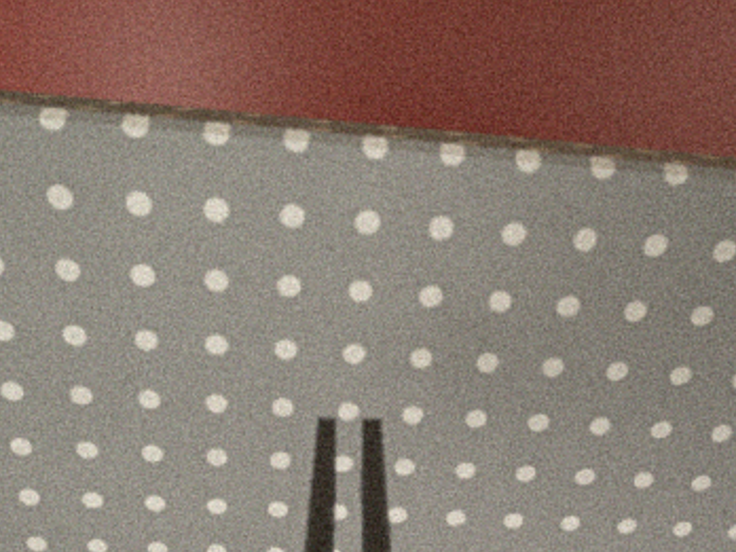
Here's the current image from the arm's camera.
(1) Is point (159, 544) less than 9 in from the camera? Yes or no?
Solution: Yes
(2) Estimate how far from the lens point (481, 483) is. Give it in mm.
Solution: Estimated at 148 mm.
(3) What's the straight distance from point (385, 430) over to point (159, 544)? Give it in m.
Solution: Close to 0.070 m.
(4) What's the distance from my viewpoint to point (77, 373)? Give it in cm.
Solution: 13.1 cm.
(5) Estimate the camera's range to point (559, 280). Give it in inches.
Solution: I'd estimate 5.1 in.
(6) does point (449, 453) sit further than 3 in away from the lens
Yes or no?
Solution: Yes
